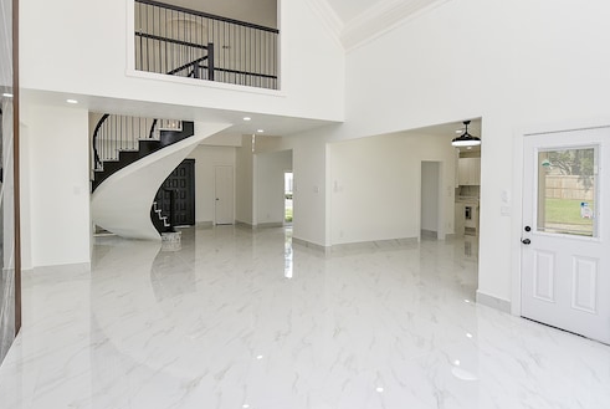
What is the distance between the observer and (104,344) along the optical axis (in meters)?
3.32

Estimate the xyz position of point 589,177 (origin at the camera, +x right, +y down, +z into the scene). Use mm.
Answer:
(2822, -286, 3773)

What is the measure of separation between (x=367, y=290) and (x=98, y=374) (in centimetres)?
346

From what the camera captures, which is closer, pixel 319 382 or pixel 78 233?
pixel 319 382

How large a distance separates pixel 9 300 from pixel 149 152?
3.75 meters

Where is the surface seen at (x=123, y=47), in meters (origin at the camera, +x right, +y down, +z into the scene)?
(-2.54, -2.19, 4.75)

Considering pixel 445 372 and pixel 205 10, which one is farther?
pixel 205 10

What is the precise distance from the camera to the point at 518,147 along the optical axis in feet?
13.9

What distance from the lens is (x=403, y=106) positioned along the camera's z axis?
18.5ft

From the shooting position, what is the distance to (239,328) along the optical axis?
3.76 meters

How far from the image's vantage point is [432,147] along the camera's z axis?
9309mm

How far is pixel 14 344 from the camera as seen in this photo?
3.23 metres

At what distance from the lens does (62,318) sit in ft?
12.7

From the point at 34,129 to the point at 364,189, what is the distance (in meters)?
6.39

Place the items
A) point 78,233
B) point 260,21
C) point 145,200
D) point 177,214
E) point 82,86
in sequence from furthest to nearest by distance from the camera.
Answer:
point 177,214, point 260,21, point 145,200, point 78,233, point 82,86

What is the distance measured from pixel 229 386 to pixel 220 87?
14.3 ft

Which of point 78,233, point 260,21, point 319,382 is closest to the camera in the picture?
point 319,382

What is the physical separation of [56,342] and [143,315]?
90 cm

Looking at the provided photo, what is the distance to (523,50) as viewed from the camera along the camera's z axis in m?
4.09

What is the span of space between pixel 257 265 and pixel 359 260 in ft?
6.53

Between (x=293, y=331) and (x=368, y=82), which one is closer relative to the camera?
(x=293, y=331)

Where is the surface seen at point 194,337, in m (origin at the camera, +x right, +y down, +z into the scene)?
(-1.09, 1.29, 3.54)

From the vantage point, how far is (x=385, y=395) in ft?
8.80
